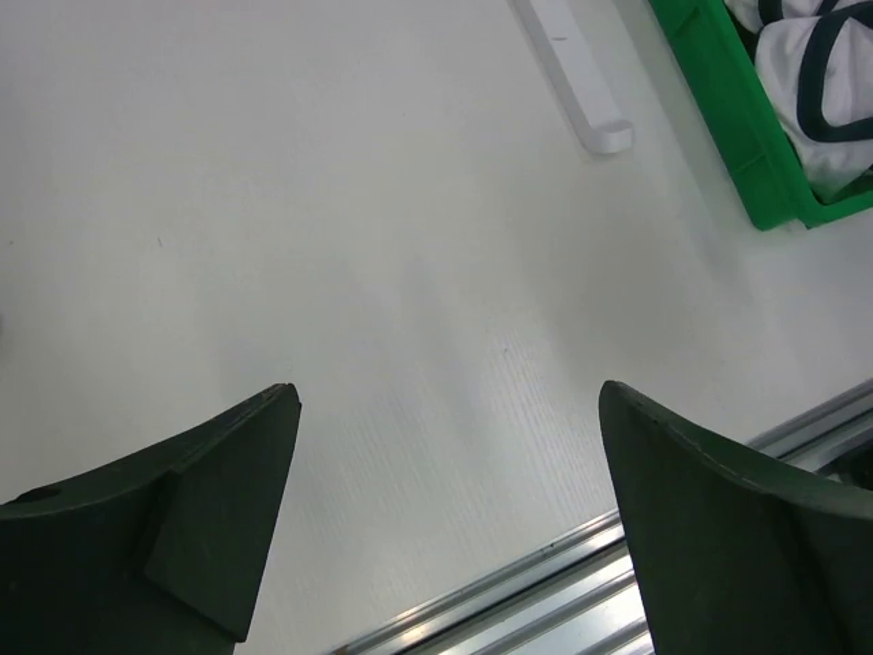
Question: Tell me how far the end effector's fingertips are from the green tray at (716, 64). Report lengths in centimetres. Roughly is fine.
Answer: From the fingertips, the distance to the green tray at (716, 64) comes to 38 cm.

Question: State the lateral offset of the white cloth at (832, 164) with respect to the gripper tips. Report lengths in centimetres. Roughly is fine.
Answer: The TCP must translate sideways to align with the white cloth at (832, 164), by 29 cm right.

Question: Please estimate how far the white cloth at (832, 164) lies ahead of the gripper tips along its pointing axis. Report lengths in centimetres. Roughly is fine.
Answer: Along where the gripper points, the separation between its tips and the white cloth at (832, 164) is 27 cm.

